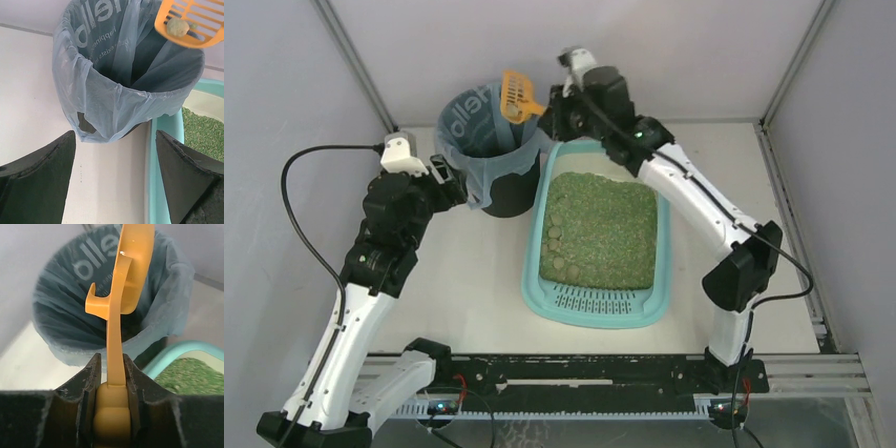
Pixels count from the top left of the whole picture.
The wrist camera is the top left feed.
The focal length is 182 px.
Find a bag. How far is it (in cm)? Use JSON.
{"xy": [108, 107], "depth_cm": 26.4}
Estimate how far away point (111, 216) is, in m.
0.405
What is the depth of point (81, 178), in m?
0.425
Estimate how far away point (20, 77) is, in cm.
50.7
